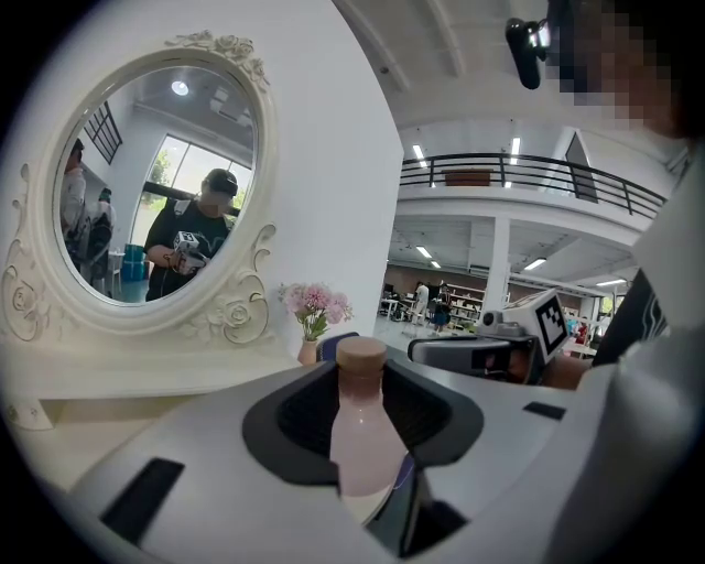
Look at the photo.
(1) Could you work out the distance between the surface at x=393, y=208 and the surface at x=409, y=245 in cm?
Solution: 411.1
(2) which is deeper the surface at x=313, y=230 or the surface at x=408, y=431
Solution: surface at x=313, y=230
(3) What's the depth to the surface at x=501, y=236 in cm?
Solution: 196.9
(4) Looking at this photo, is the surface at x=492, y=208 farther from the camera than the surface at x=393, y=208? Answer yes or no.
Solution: yes
